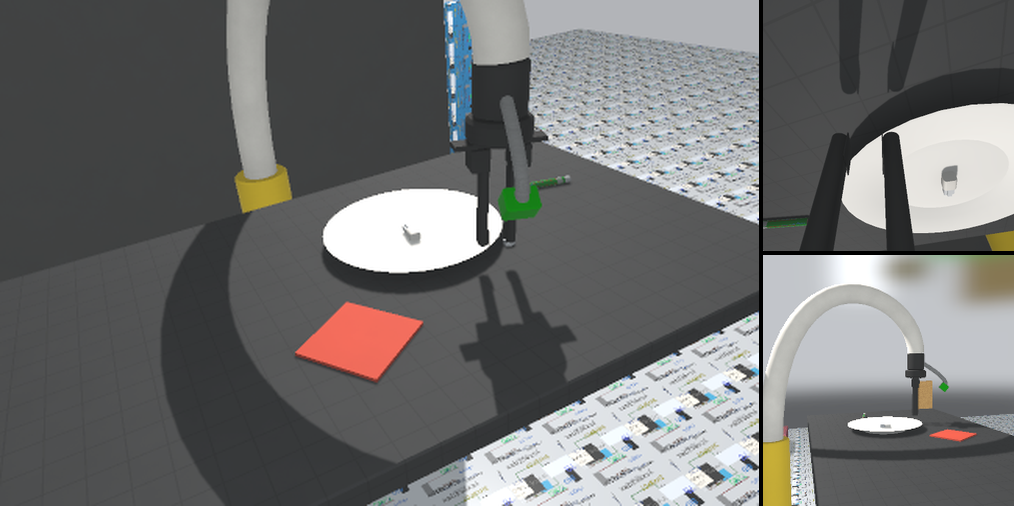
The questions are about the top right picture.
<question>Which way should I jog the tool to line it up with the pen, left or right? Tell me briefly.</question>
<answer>My answer: left.</answer>
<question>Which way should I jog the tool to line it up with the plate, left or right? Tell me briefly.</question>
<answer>My answer: right.</answer>
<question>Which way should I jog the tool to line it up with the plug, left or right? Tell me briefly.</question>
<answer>My answer: right.</answer>
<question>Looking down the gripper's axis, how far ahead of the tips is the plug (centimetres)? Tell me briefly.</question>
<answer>Estimated 2.0 centimeters.</answer>
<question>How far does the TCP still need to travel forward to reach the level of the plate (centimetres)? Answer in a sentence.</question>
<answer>It's 3.2 centimeters.</answer>
